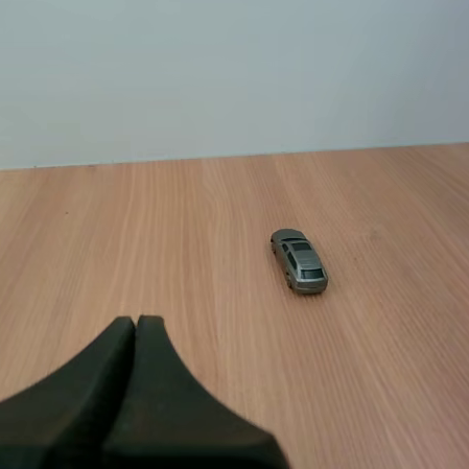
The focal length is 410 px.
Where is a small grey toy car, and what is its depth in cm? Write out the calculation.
Location: (300, 262)
Endpoints: (283, 269), (316, 252)
Apparent size = √((316 - 283)² + (269 - 252)²) = 37 px
True size ≈ 2.7 cm
Distance = focal length · true size / apparent size = 410 · 2.7 / 37 = 29.9 cm
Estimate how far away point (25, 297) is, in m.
0.312
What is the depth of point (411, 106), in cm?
45.9
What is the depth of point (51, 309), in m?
0.299
